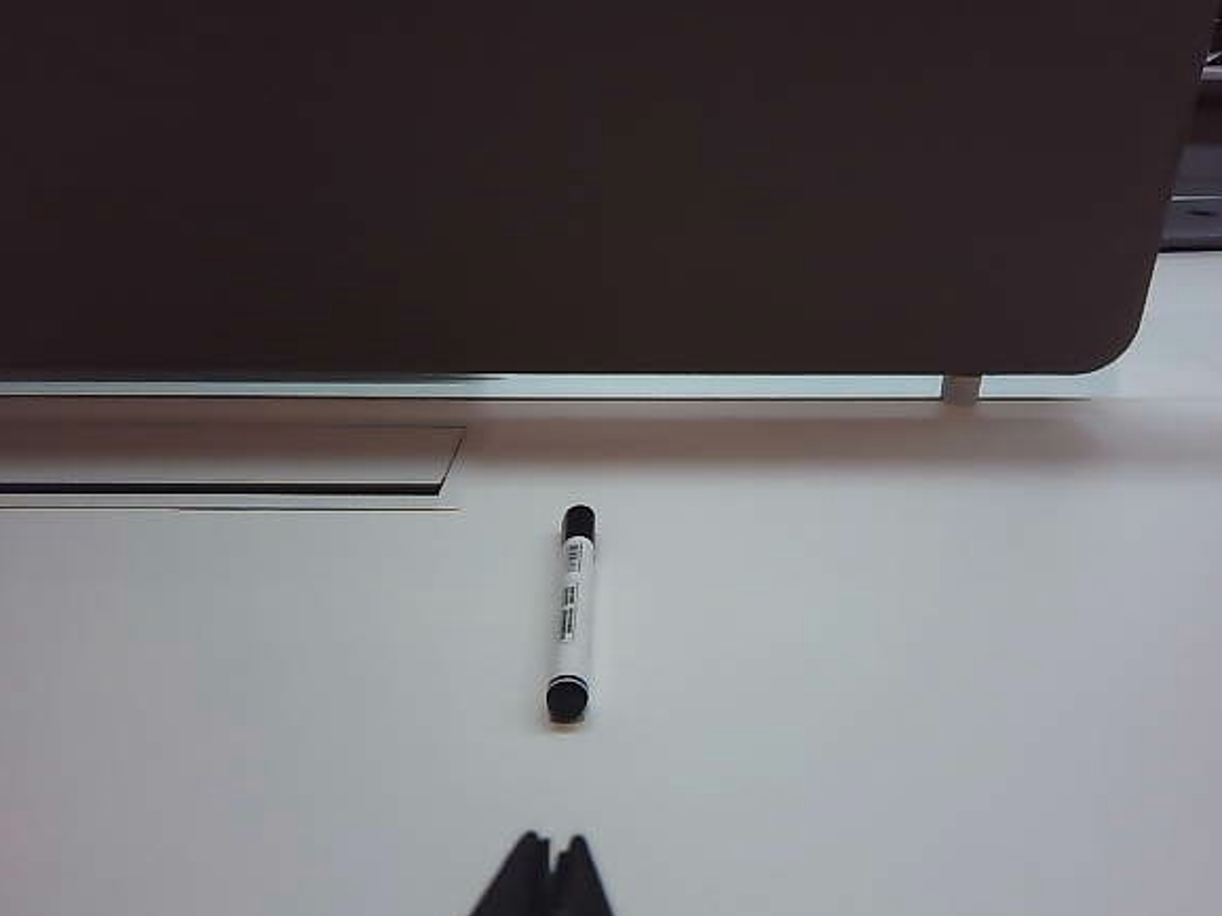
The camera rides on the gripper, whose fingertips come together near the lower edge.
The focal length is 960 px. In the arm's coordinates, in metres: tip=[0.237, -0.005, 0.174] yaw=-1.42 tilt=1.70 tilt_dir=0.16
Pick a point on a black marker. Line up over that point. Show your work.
Black marker: at (570, 611)
Spot straight below the gripper: below the picture
Gap right in the picture ~ -0.026 m
Gap up in the picture ~ 0.269 m
Picture right, in the arm's axes = (cos(yaw), sin(yaw)) = (cos(-1.42), sin(-1.42)) = (0.150, -0.989)
Picture up, in the arm's axes = (-sin(yaw), cos(yaw)) = (0.989, 0.150)
Move = gap right * picture right + gap up * picture up = -0.026 * (0.150, -0.989) + 0.269 * (0.989, 0.150) = (0.262, 0.066) m
Goal = tip + move = (0.237, -0.005) + (0.262, 0.066) = (0.499, 0.061) m
Length of the move = sqrt(0.262**2 + 0.066**2) = 0.270 m
Lined up to begin with (within 0.02 m)? 0.270 >= 0.02, so no
